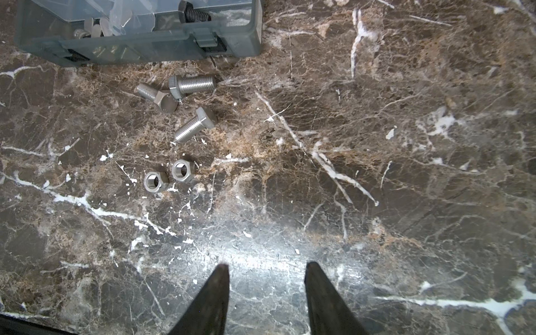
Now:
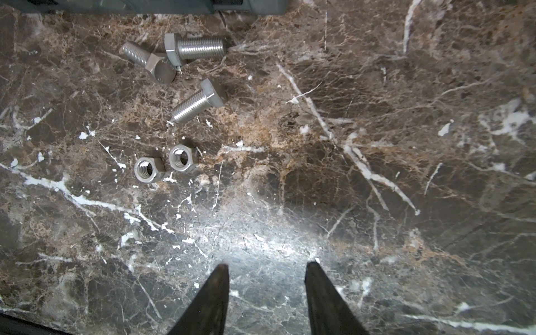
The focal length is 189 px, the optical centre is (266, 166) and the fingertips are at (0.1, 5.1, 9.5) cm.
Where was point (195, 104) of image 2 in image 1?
[192, 126]
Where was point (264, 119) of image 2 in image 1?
[247, 135]
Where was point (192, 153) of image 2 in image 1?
[190, 166]
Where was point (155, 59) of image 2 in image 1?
[161, 95]
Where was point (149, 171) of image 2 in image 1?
[156, 182]
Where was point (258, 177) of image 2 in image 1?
[245, 182]
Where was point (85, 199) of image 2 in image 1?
[102, 211]
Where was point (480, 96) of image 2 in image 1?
[414, 106]
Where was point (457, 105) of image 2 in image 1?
[398, 114]
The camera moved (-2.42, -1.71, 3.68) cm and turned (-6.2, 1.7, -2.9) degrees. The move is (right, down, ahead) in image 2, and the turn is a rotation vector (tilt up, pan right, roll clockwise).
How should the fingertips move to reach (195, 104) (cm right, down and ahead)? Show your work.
Match in image 1: (192, 126)
Lens distortion: small
Without the rotation = (192, 126) rotated by (6.2, -1.7, 2.9) degrees = (186, 99)
Parallax in x = 186 - 195 = -9 px, too small to triangulate
Depth by eye: about 16.9 cm
Right of the camera: about -6.4 cm
Down from the camera: about -5.2 cm
Offset = (right, down, depth) - fingertips = (-6.4, -5.2, 16.9) - (0.1, 5.1, 9.5) = (-6.5, -10.3, 7.4) cm
Between the fingers? no
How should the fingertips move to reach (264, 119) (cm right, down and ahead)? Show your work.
Match in image 1: (247, 135)
Lens distortion: small
Without the rotation = (247, 135) rotated by (6.2, -1.7, 2.9) degrees = (243, 112)
Parallax in x = 243 - 264 = -21 px
Pixels from centre = 243 - 266 = -23 px
Depth = (focal length * move right - pixels from centre * move ahead) / parallax = (189 * (-2.42) - (-23) * 3.68) / (-21) = (-457.38 - (-84.64)) / (-21) = -372.74 / (-21) = 17.7 cm
Right of the camera: about -0.2 cm
Down from the camera: about -4.1 cm
Offset = (right, down, depth) - fingertips = (-0.2, -4.1, 17.7) - (0.1, 5.1, 9.5) = (-0.3, -9.2, 8.2) cm
Between the fingers? no
